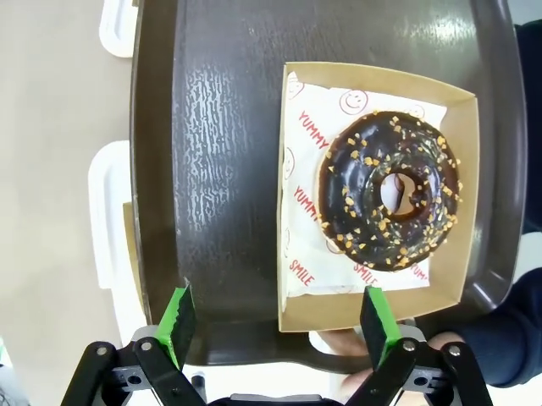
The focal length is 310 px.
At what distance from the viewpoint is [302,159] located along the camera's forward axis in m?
0.173

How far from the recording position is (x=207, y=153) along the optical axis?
17.6 centimetres

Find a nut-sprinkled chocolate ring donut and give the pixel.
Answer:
(389,202)

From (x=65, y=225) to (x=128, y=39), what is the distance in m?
0.255

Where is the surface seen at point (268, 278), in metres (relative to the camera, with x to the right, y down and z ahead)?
(-0.002, 0.045, 0.199)

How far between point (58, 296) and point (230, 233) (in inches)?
13.74

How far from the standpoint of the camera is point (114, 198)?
341 mm

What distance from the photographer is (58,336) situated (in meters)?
0.365

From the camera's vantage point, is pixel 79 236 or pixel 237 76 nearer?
pixel 237 76

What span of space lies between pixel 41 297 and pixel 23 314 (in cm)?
6.2

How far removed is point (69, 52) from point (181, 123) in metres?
0.309

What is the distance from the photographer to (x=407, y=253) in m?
0.160

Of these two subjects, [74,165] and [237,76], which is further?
[74,165]

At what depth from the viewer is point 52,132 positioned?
0.325 meters

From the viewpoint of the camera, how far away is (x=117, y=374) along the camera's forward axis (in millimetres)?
83

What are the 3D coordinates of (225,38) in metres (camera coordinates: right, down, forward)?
(-0.027, -0.102, 0.162)

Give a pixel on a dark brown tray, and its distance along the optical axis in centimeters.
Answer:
[212, 169], 18.0 centimeters

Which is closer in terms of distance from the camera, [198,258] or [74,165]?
[198,258]

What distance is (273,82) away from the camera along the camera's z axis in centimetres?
17.0
